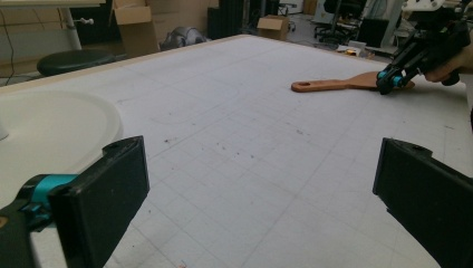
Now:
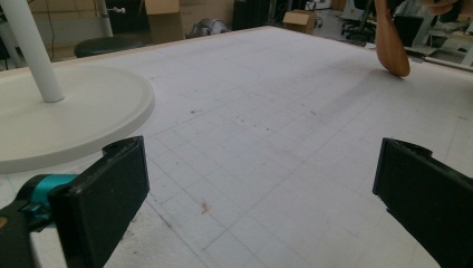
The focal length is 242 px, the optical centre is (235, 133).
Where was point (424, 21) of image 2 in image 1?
[389, 23]
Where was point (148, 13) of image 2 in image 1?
[119, 24]
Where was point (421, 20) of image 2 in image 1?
[386, 22]
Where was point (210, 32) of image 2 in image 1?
[185, 41]
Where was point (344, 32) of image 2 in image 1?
[316, 36]
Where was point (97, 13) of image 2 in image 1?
[63, 25]
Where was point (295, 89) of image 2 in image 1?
[277, 105]
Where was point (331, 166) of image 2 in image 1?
[327, 199]
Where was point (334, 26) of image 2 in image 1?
[306, 29]
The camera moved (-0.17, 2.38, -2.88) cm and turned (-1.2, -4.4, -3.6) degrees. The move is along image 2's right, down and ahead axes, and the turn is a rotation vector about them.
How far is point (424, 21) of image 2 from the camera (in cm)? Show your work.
Same point in image 1: (389, 23)
Lens distortion: small
With the camera's turn undone = (389, 23) rotated by (1.2, 4.4, 3.6) degrees = (426, 22)
Parallax in x = 426 - 424 = 2 px, too small to triangulate
Depth ~ 265.2 cm
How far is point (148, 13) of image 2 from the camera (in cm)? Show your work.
Same point in image 1: (119, 24)
Lens distortion: small
With the camera's turn undone = (119, 24) rotated by (1.2, 4.4, 3.6) degrees = (147, 15)
Parallax in y = 15 - 13 = 2 px, too small to triangulate
Depth ~ 198.1 cm
